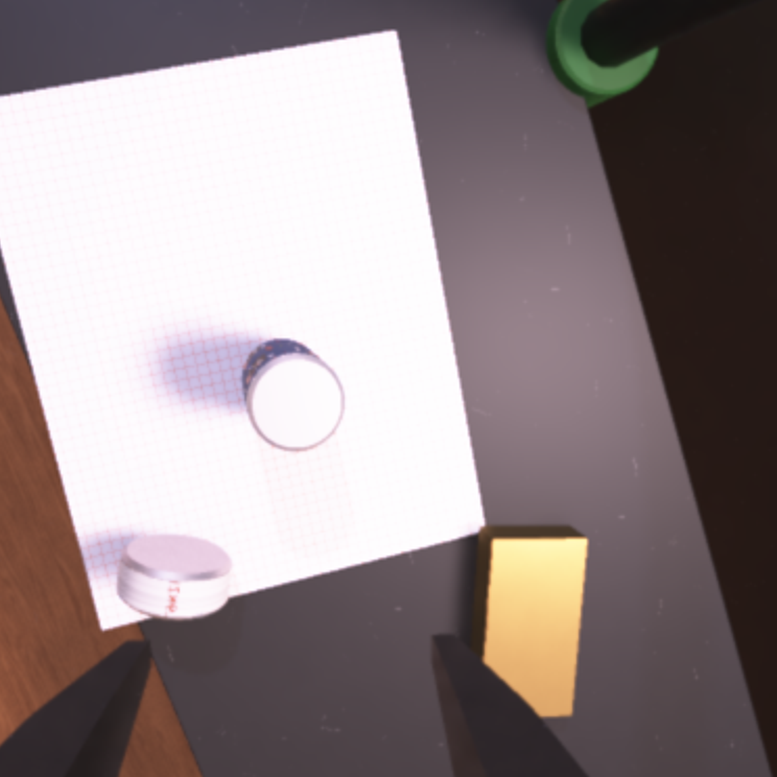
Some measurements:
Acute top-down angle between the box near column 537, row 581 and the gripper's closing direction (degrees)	86
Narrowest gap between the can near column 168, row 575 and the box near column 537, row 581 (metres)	0.214
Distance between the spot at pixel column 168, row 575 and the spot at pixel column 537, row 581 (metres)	0.308
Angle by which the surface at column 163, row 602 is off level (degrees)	7
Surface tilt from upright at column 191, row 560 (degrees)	0
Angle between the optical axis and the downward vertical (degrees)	16
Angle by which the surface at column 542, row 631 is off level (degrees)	0
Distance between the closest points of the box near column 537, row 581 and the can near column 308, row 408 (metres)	0.185
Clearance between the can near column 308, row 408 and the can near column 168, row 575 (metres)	0.108
